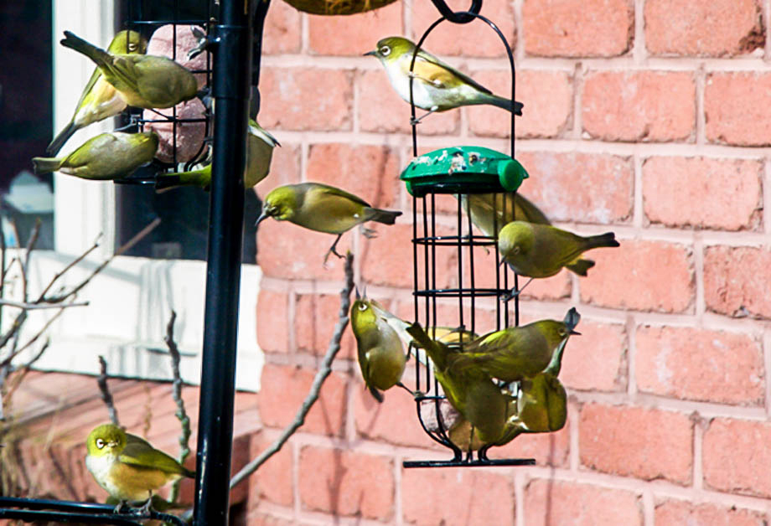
The small green bird located at (432,80) width? No need to be exact. 5 cm wide.
Between the thin twig located at (314,384) and the green plastic feeder lid located at (463,172), which is further from where the shot was taken? The thin twig, by depth.
Before I go further, how long is the green plastic feeder lid located at (463,172)? No need to be exact. Maybe 8 cm.
In this picture, how far from the camera is the small green bird located at (432,80)? No need to be exact. 113 cm from the camera.
Actual length of the small green bird located at (432,80), please. No need to be exact. 12 cm.
how far the thin twig located at (314,384) from the green plastic feeder lid located at (463,172)
No need to be exact. Somewhere around 41 cm.
